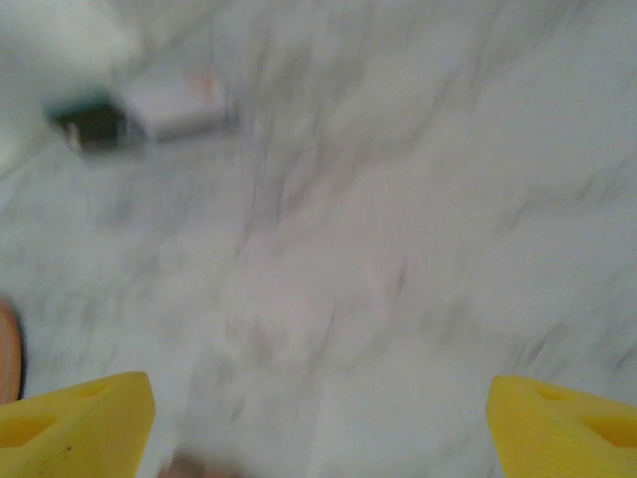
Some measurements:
Question: What's the z-distance of the whitish card at (174,108) from the camera? Measure in cm. Leave out the unit.
Answer: 28.6

Question: What's the z-distance of the dark card at (95,126) from the camera? Measure in cm. Leave out the unit.
Answer: 31.9

Question: What's the z-distance of pixel (121,206) from the camera? Measure in cm. Leave out the unit.
Answer: 40.1

Question: What's the z-distance of pixel (521,62) from the camera? Measure in cm. Leave out the unit.
Answer: 25.4

Question: What's the z-distance of pixel (510,223) from the camera? Measure in cm. Leave out the unit.
Answer: 23.3

